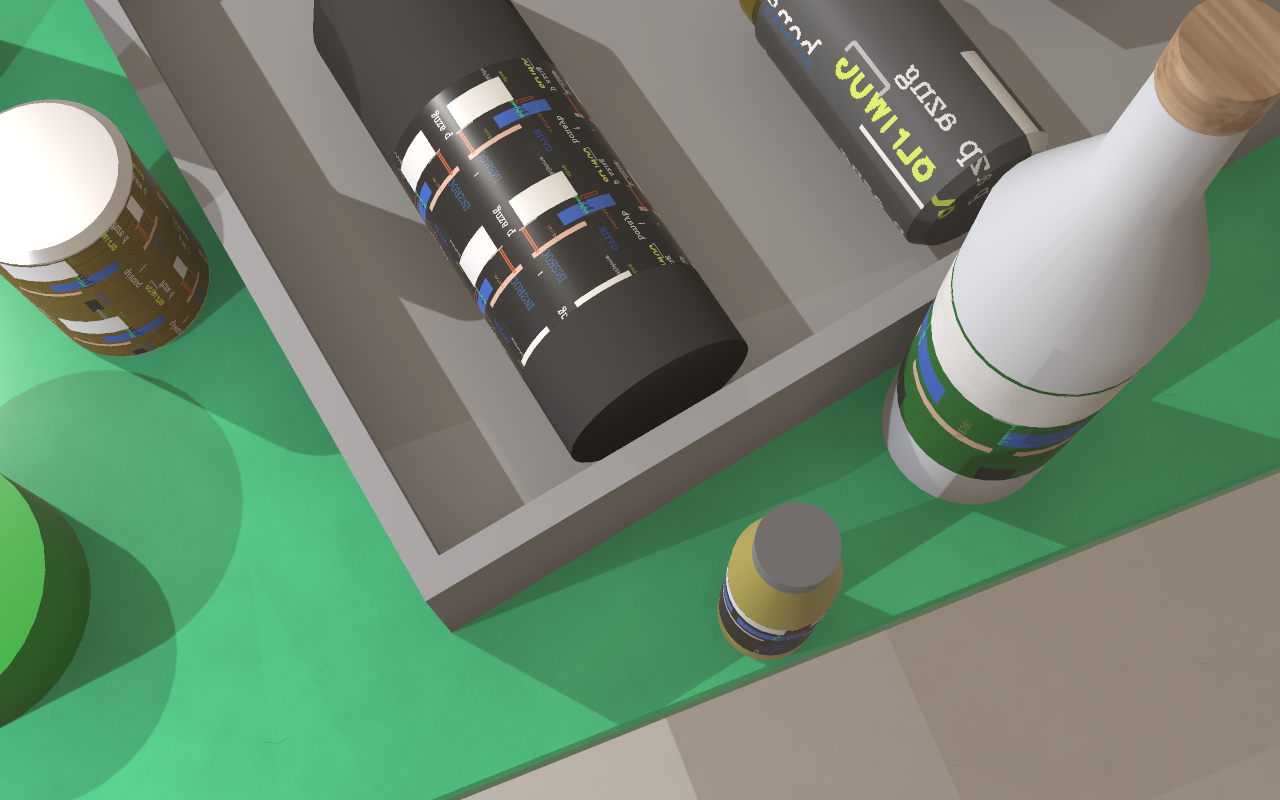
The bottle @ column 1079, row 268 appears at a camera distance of 40.8 centimeters.
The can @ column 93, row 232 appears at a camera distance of 53.1 centimeters.
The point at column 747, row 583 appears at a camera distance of 49.0 centimeters.
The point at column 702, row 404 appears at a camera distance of 54.2 centimeters.
